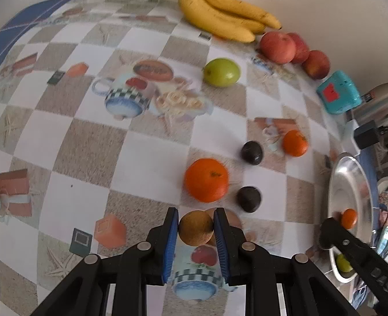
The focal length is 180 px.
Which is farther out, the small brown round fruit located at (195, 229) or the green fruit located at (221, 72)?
The green fruit.

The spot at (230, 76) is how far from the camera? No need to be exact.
Approximately 8 inches.

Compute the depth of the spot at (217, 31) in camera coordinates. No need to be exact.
Approximately 10 inches.

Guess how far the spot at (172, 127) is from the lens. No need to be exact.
Approximately 7 inches.

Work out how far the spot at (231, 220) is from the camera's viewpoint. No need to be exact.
Approximately 7 inches.

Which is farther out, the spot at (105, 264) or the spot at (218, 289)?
The spot at (218, 289).

